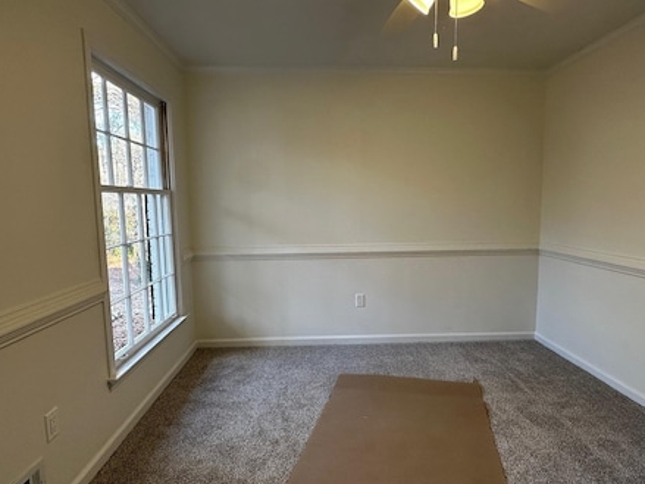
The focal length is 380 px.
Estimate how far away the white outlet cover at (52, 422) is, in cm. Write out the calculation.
Edge pixels: (50, 408), (52, 440)
Real span ≈ 12.8 cm
Span in pixels = √((52 − 50)² + (440 − 408)²) = 32 px
Distance = focal length × real span ÷ span in pixels = 380 × 12.8 ÷ 32 = 152.0 cm
